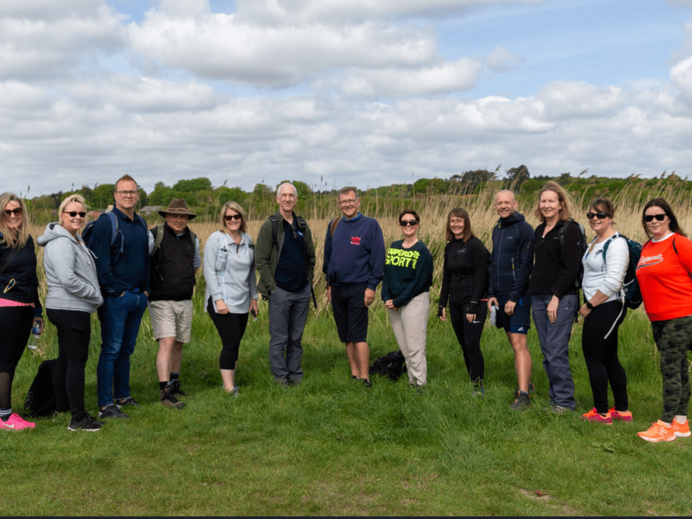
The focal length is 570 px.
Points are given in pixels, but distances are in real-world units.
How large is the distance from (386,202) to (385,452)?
627cm

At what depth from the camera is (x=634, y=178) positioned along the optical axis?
10.2m

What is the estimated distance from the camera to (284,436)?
4512 millimetres

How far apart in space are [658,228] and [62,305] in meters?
4.56

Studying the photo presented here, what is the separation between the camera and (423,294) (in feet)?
17.6

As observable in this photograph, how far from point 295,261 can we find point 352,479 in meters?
2.39

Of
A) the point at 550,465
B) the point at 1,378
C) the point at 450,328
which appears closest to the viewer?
the point at 550,465

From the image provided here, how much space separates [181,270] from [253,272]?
2.27ft

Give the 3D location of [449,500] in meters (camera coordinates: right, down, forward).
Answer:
(0.62, 1.44, 3.38)

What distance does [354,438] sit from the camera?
4.49m

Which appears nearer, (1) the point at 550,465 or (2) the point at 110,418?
(1) the point at 550,465

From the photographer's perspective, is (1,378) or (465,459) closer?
(465,459)

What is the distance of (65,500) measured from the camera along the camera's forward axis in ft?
11.4

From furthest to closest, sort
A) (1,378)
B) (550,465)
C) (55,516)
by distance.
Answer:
(1,378)
(550,465)
(55,516)

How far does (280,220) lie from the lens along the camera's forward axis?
554 cm

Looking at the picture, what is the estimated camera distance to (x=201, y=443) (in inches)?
176

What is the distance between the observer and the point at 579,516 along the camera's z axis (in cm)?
322

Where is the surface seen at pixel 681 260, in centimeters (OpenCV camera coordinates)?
(245, 1, 413)

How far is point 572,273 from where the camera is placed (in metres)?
4.52

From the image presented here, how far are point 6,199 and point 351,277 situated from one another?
2.99 metres

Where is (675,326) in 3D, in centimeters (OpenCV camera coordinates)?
(245, 50, 421)

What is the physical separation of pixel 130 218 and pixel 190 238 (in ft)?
2.11
